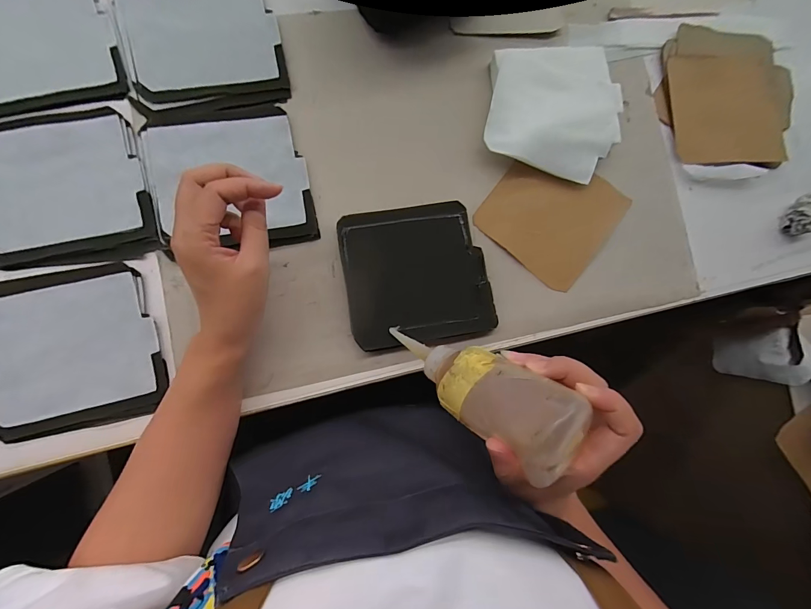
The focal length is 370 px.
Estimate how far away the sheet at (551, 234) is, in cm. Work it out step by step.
Edge pixels: (503, 174), (599, 250)
Actual span ~ 12.9 cm
Span in the image = sqrt((599 - 503)**2 + (250 - 174)**2) = 122 px
Depth = focal length * actual span / span in the image = 370 * 12.9 / 122 = 39.1 cm
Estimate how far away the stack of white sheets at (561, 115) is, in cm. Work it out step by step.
Edge pixels: (487, 112), (622, 111)
Actual span ~ 14.1 cm
Span in the image = sqrt((622 - 487)**2 + (112 - 111)**2) = 135 px
Depth = focal length * actual span / span in the image = 370 * 14.1 / 135 = 38.6 cm
